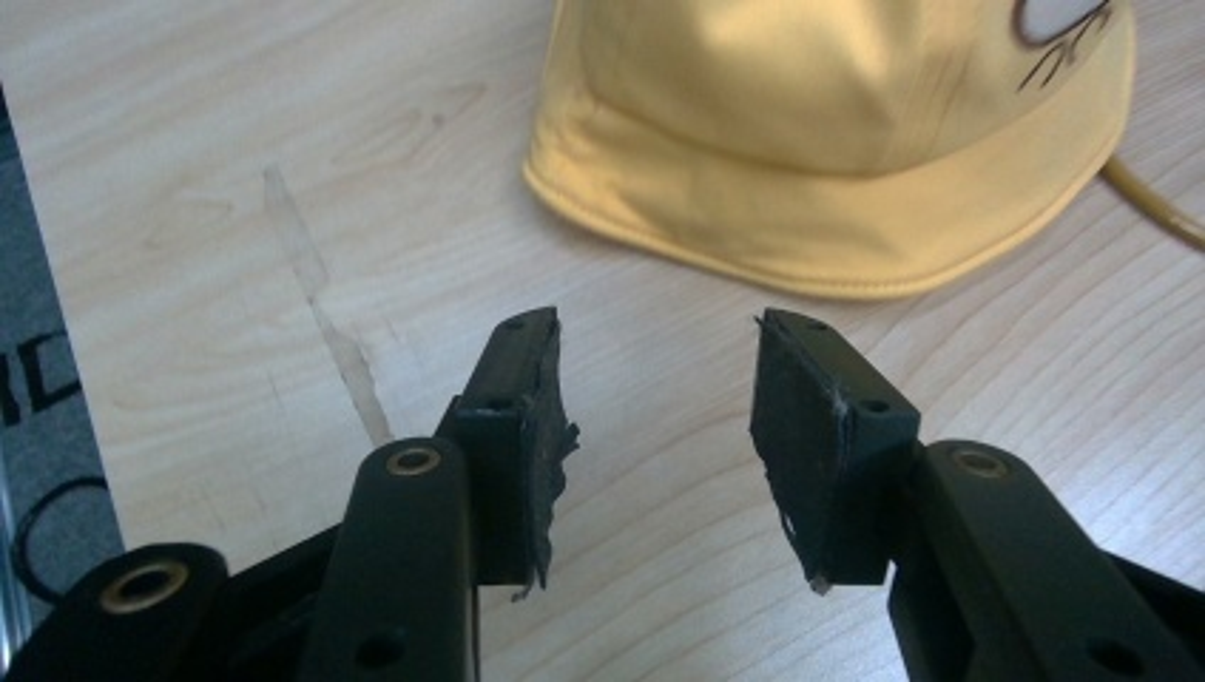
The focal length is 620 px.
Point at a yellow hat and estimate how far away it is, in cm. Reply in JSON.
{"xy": [825, 146], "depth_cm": 15.2}
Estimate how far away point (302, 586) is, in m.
0.07
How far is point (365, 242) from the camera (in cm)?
21.0
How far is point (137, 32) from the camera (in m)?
0.25
